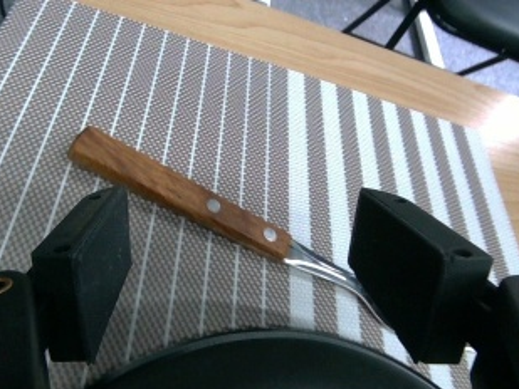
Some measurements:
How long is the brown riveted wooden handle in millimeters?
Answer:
98 mm
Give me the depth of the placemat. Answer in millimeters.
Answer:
195 mm
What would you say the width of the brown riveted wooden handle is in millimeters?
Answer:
15 mm
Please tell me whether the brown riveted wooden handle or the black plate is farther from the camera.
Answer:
The brown riveted wooden handle
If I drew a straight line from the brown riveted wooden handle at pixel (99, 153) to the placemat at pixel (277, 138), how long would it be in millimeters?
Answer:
95 mm
